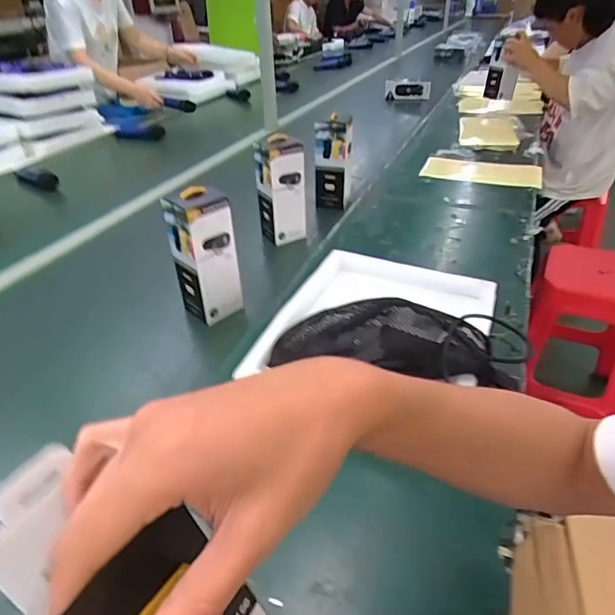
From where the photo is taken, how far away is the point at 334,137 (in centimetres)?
108.2

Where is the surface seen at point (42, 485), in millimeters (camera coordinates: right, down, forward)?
(-129, 87, 230)

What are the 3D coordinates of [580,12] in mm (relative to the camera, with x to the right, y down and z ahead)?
(1051, -1133, 1814)

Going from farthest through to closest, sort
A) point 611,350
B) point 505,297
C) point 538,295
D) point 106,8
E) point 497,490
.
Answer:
point 106,8
point 611,350
point 538,295
point 505,297
point 497,490

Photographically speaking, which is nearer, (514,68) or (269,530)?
(269,530)

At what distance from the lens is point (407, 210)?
111.1 centimetres

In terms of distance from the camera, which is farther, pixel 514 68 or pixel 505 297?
pixel 514 68

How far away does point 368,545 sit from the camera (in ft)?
1.510

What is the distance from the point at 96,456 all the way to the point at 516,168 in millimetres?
1435

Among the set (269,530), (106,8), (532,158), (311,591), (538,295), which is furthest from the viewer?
(106,8)

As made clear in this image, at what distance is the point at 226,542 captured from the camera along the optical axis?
0.590 feet

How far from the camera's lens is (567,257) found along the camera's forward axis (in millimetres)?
1375

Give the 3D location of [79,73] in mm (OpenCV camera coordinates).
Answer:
(-841, -865, 1742)

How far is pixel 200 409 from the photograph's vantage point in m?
0.191

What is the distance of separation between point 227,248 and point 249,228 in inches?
33.19

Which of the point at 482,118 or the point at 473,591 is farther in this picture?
the point at 482,118

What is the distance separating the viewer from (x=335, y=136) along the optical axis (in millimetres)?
1081

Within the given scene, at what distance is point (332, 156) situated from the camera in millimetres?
1098

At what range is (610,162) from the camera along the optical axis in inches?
70.65

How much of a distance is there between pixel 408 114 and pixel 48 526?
2103 mm

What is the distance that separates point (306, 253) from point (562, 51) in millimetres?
1843

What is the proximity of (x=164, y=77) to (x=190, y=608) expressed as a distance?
2.659 metres

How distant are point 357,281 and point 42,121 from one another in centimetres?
143.0
